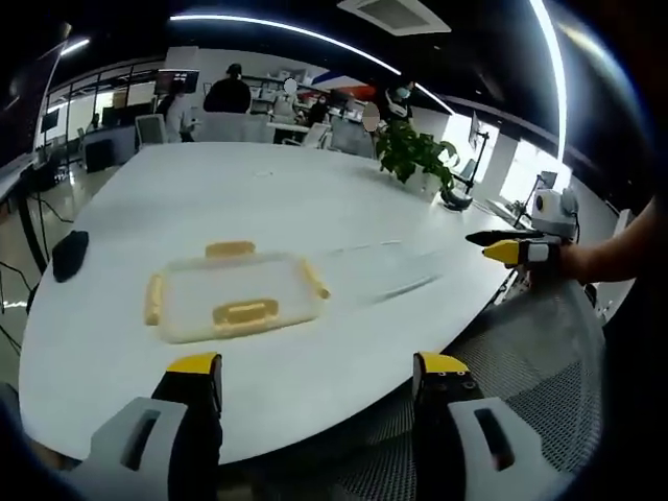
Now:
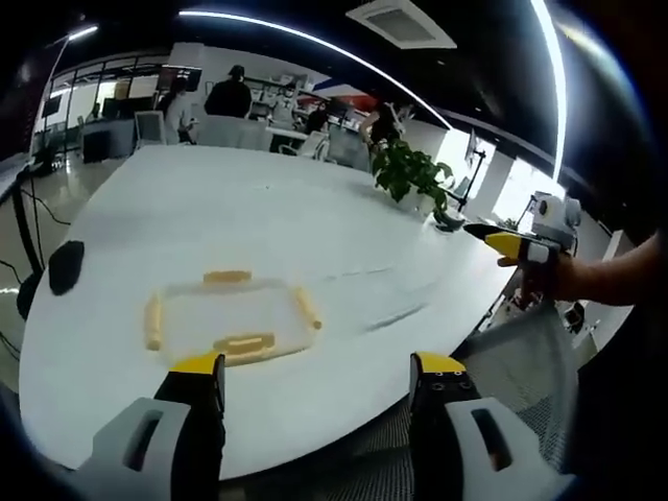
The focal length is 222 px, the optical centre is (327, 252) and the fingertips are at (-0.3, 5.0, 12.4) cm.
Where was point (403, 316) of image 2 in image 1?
[414, 288]
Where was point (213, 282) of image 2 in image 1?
[216, 256]
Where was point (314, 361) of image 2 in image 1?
[321, 333]
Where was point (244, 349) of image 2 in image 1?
[246, 317]
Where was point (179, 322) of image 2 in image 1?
[180, 295]
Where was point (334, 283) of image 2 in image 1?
[340, 256]
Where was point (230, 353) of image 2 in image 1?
[230, 323]
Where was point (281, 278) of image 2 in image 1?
[285, 251]
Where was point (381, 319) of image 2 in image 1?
[390, 290]
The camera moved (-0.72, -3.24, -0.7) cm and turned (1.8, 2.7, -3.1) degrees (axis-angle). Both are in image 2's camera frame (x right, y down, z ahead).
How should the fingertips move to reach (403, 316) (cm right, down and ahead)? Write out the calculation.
In image 1: (414, 288)
Lens distortion: too large to triangulate
Estimated depth ≈ 33.3 cm
Right of the camera ≈ 12.3 cm
Down from the camera ≈ 10.4 cm
From the fingertips = (right, down, depth) - fingertips = (12.3, 10.4, 33.3) - (-0.3, 5.0, 12.4) = (12.6, 5.4, 20.9) cm
Between the fingers? no
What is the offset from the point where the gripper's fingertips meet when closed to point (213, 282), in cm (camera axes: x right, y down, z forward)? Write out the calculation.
In image 1: (216, 256)
Lens distortion: too large to triangulate
Estimated depth ≈ 24.0 cm
Right of the camera ≈ -13.7 cm
Down from the camera ≈ 3.6 cm
From the fingertips = (right, down, depth) - fingertips = (-13.7, 3.6, 24.0) - (-0.3, 5.0, 12.4) = (-13.4, -1.4, 11.6) cm
Between the fingers? no
